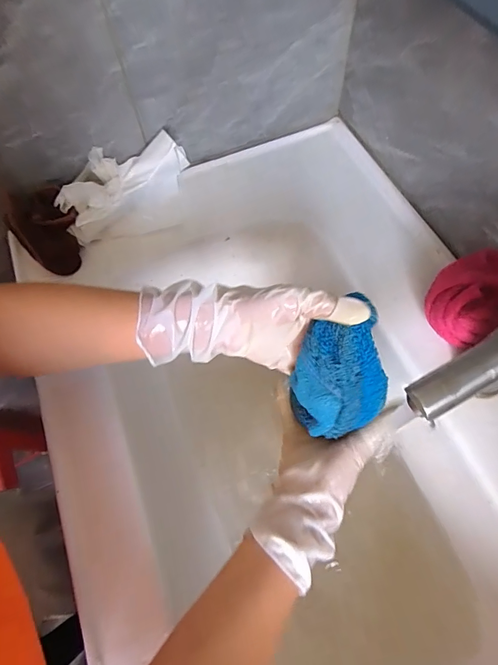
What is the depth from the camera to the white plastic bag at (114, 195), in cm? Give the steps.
Opposite edges: (55, 199), (188, 165)
Actual size across the line of sight ≈ 17.4 cm
Size in the image = √((188 - 55)² + (199 - 165)²) = 137 px
Focal length ≈ 380 px
Distance = focal length · actual size / size in the image = 380 · 17.4 / 137 = 48.3 cm
